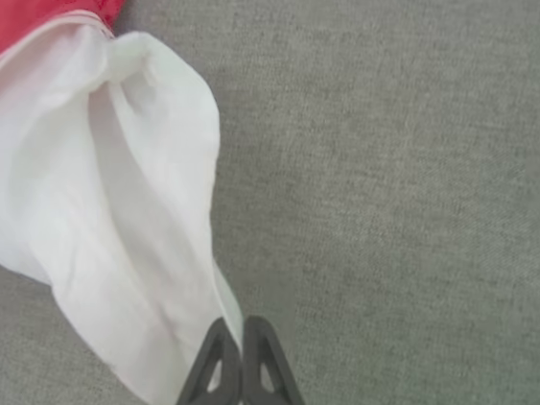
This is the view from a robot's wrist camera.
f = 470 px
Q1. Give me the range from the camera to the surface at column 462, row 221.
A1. Somewhere near 15.9cm.

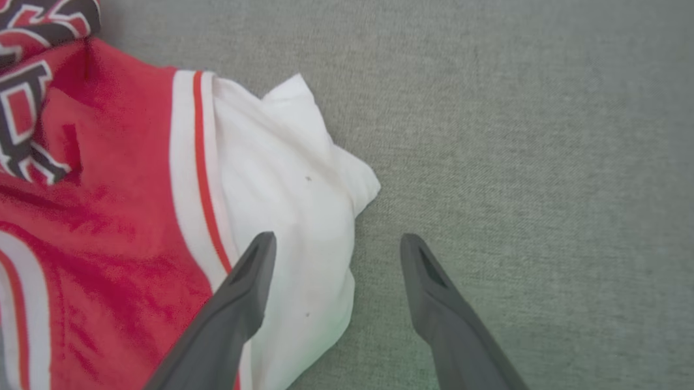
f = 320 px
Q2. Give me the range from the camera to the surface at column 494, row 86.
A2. Somewhere near 15.8cm.

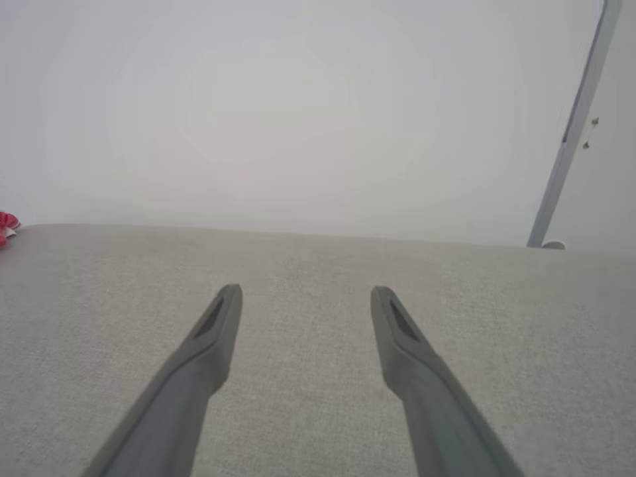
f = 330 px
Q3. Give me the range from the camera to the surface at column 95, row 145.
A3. Somewhere near 60.6cm.

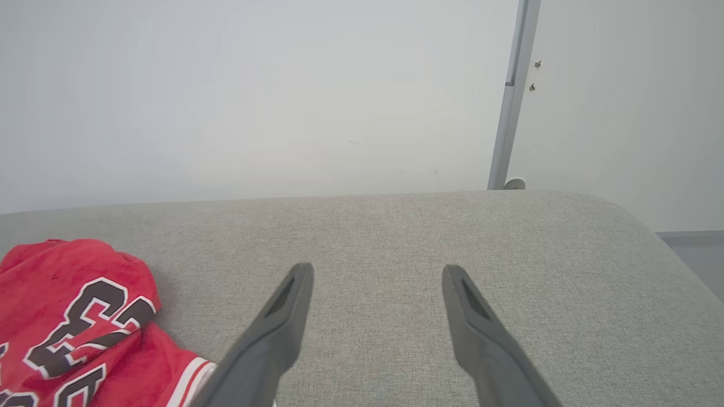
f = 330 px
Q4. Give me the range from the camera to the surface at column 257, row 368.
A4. Somewhere near 7.2cm.

